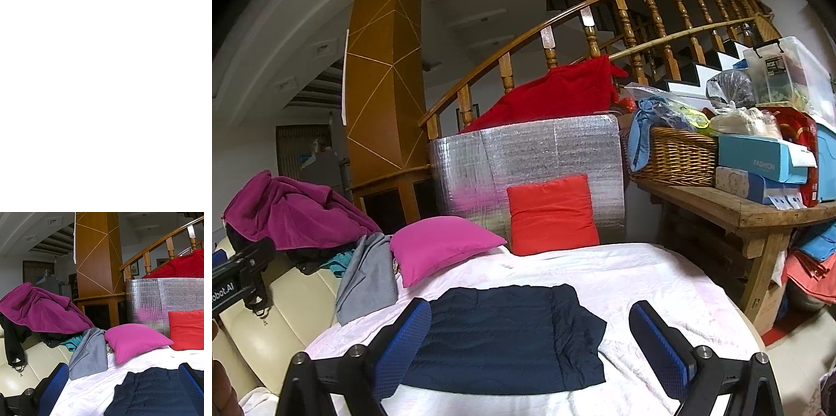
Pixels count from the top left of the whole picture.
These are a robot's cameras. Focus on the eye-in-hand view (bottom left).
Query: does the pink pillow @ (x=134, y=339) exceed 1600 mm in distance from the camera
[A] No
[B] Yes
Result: A
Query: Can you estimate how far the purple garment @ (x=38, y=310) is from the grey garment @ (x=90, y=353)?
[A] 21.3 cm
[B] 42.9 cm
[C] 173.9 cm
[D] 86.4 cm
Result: B
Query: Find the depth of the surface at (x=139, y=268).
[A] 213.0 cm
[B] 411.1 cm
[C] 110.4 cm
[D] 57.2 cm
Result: B
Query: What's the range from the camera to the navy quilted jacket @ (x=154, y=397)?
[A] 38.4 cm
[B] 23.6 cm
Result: A
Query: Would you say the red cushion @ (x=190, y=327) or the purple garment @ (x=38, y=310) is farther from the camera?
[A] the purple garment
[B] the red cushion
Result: B
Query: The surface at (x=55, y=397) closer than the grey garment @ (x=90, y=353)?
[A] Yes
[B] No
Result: A
